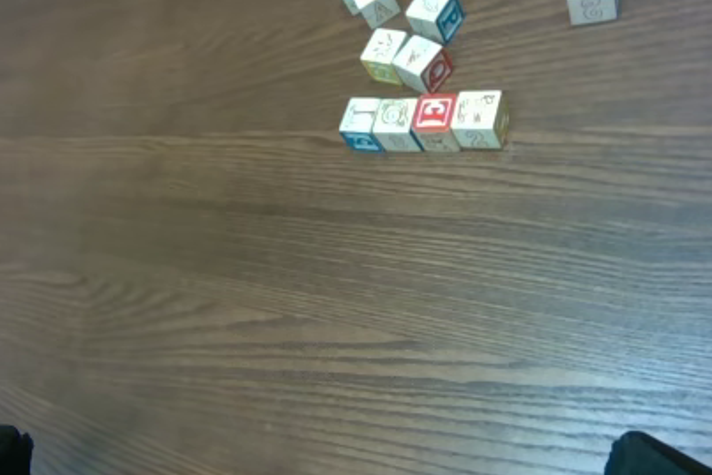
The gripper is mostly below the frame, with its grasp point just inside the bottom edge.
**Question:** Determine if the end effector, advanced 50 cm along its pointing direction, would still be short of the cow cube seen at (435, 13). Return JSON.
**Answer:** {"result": false}

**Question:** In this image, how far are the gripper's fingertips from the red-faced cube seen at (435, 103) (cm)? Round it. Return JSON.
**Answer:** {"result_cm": 35}

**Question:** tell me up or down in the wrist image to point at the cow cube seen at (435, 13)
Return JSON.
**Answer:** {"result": "up"}

